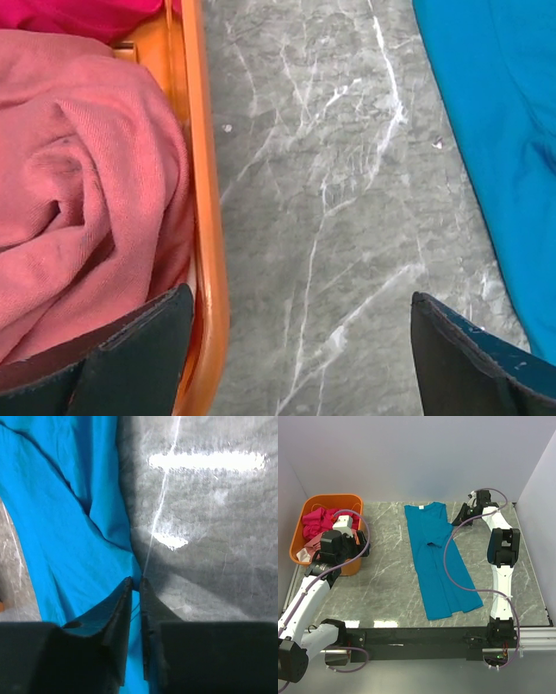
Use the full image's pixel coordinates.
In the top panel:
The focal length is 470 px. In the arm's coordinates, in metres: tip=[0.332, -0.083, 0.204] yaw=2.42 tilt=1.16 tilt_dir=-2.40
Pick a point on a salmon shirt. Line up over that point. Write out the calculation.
Salmon shirt: pixel (45, 195)
Where the gripper would land: (244, 337)
Error right in the image ≈ -0.083 m
Error up in the image ≈ 0.032 m
Image right, in the arm's axes = (cos(yaw), sin(yaw)) = (cos(2.42), sin(2.42)) = (-0.751, 0.661)
Image up, in the arm's axes = (-sin(yaw), cos(yaw)) = (-0.661, -0.751)
Move = error right · image right + error up · image up = -0.083 · (-0.751, 0.661) + 0.032 · (-0.661, -0.751) = (0.041, -0.079) m
Goal = tip + move = (0.332, -0.083) + (0.041, -0.079) = (0.373, -0.162) m
Length of the move = √(0.041² + (-0.079)²) = 0.089 m
Lined up to begin with (within 0.02 m)? 0.089 ≥ 0.02, so no
